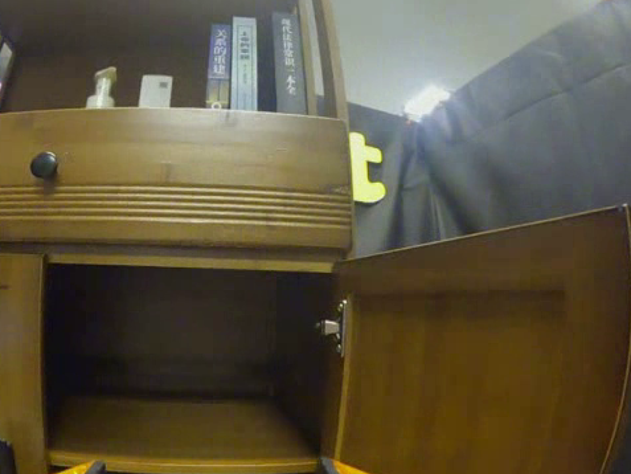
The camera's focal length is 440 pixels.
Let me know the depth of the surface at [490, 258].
~215 millimetres
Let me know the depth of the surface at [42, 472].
~276 millimetres
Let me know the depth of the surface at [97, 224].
~331 millimetres
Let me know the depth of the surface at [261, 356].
~722 millimetres
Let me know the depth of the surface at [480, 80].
~1085 millimetres
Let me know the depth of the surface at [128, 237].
~337 millimetres
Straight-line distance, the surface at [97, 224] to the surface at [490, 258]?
~304 millimetres
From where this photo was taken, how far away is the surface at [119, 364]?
~641 millimetres
